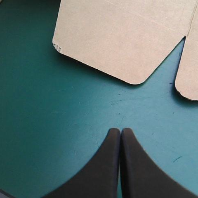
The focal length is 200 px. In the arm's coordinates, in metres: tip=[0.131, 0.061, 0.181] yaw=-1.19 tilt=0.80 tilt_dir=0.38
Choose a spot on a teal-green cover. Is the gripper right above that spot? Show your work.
Teal-green cover: at (48, 123)
Going straight down, the gripper lands at: (117, 161)
Offset right in the picture: about -0.079 m
Offset up in the picture: about 0.039 m
Picture right, in the arm's axes = (cos(yaw), sin(yaw)) = (cos(-1.19), sin(-1.19)) = (0.372, -0.928)
Picture up, in the arm's axes = (-sin(yaw), cos(yaw)) = (0.928, 0.372)
Move = offset right * picture right + offset up * picture up = -0.079 * (0.372, -0.928) + 0.039 * (0.928, 0.372) = (0.007, 0.088) m
Goal = tip + move = (0.131, 0.061) + (0.007, 0.088) = (0.138, 0.149) m
Length of the move = sqrt(0.007^2 + 0.088^2) = 0.088 m
Lined up (within 0.02 m)? 0.088 >= 0.02, so no
